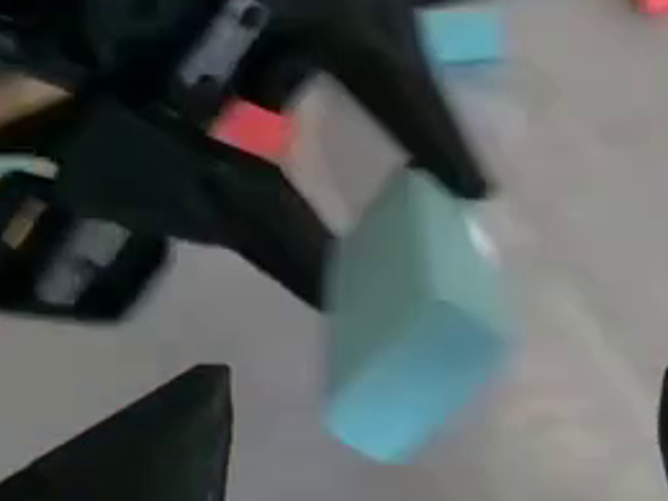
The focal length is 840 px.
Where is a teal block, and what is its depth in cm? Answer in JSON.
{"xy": [417, 307], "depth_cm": 12.8}
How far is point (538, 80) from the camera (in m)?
0.476
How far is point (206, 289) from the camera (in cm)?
43.7
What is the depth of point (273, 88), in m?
0.220
